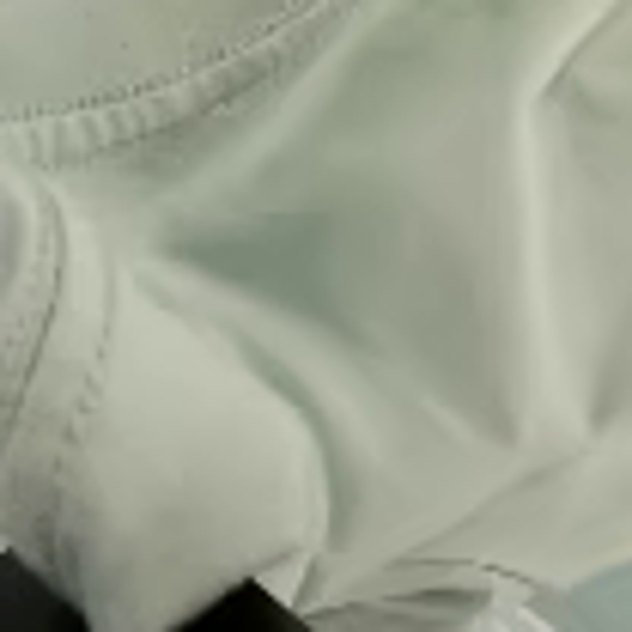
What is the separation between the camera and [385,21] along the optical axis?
23.8 cm

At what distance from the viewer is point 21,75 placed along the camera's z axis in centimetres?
21.5

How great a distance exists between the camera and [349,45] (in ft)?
0.775

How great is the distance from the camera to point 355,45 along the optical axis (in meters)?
0.236

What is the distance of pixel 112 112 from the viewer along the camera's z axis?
223 millimetres
